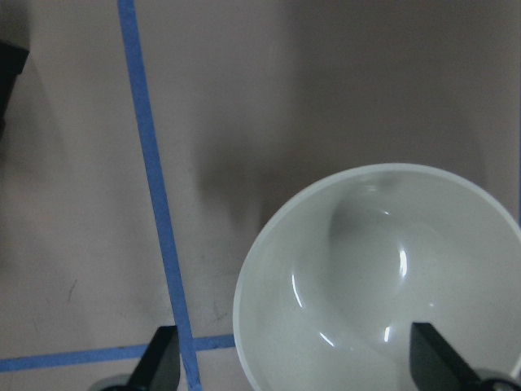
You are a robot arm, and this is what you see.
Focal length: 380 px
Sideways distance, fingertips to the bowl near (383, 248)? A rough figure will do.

right: 7cm

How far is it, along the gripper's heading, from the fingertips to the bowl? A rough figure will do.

around 9cm

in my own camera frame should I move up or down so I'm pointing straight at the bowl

up

